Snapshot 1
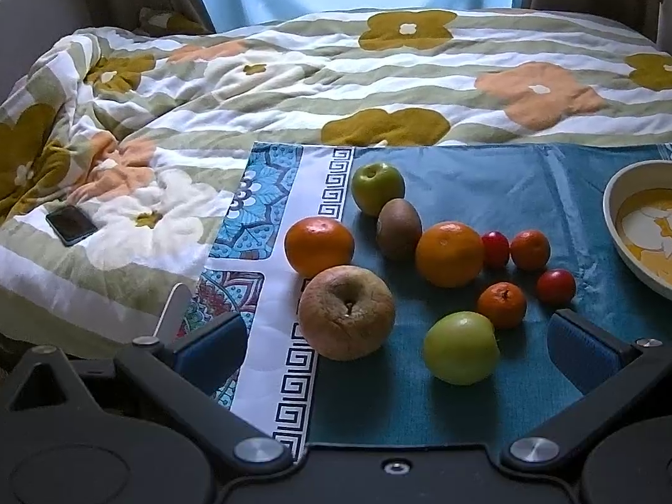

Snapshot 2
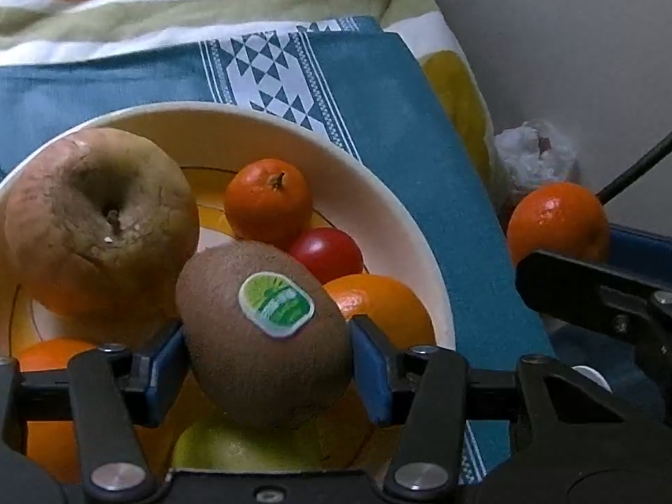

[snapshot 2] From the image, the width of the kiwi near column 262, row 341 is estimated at 0.044 m.
